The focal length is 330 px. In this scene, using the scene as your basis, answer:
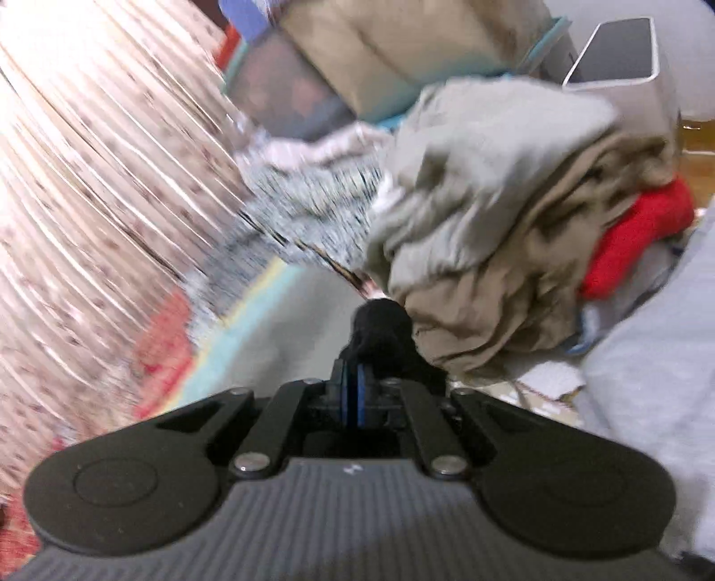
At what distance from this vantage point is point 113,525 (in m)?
0.03

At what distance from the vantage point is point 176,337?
2.056 feet

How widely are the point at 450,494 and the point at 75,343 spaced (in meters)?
1.08

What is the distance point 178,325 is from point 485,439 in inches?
28.09

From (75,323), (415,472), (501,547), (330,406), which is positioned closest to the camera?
(501,547)

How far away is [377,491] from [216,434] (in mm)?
37

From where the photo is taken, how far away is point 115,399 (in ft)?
1.90

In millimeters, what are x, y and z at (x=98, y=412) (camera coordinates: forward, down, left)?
(573, 292, 600)

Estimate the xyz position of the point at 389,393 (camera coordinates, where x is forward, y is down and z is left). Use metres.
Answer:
(0.097, 0.032, -0.010)

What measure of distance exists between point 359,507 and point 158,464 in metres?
0.04

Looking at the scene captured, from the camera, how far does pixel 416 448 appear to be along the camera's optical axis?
63 millimetres

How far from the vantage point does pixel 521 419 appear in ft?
0.23

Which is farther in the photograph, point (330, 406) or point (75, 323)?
point (75, 323)

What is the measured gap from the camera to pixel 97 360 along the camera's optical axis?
0.76 meters

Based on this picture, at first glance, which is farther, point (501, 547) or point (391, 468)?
point (391, 468)

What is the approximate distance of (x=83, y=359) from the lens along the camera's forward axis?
0.73 m

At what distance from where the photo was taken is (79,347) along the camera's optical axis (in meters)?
0.72

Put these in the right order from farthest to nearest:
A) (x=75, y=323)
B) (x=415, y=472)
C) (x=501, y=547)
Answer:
1. (x=75, y=323)
2. (x=415, y=472)
3. (x=501, y=547)

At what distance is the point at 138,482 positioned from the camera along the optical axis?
43mm

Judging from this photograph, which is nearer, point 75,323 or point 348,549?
point 348,549

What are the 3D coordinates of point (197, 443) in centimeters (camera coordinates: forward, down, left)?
(5.8, 3.2, 3.2)

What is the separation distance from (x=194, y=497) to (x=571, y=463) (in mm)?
69

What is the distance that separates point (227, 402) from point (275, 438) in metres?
0.02
